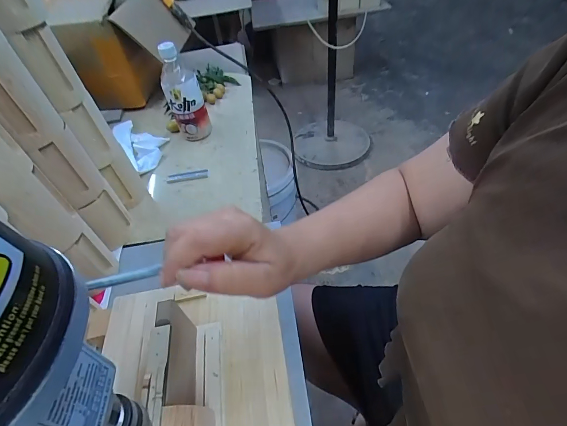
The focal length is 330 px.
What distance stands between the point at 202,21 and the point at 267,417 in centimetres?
155.2

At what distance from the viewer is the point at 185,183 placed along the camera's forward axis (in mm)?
606

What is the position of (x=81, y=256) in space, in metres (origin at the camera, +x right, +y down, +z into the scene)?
(-0.264, 0.057, 0.425)

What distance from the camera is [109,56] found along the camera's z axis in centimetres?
69.3

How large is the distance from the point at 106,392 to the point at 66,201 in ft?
1.066

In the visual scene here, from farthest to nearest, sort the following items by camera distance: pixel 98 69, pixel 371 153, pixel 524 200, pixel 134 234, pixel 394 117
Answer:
pixel 394 117 > pixel 371 153 > pixel 98 69 > pixel 134 234 > pixel 524 200

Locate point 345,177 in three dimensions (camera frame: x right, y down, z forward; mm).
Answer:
(298, -173, 1567)

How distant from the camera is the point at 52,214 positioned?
382 millimetres

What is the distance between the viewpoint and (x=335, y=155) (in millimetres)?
1645

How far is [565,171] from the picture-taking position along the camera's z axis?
172 millimetres

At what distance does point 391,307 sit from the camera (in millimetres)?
554

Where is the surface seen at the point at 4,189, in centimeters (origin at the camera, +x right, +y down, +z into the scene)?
(-28.2, -2.3, 32.8)

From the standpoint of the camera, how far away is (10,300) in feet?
0.324

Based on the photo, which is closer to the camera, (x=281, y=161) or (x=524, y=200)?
(x=524, y=200)

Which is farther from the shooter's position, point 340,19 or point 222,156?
point 340,19

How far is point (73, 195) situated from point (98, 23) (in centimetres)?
43.1

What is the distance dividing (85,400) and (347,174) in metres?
1.508

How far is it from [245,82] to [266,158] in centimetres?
32.2

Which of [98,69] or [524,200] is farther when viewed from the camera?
[98,69]

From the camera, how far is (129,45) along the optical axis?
67.8 cm

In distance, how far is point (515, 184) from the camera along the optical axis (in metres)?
0.199

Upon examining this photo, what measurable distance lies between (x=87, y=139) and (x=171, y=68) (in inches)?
8.48

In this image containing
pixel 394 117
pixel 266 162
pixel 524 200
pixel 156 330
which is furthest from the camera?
pixel 394 117
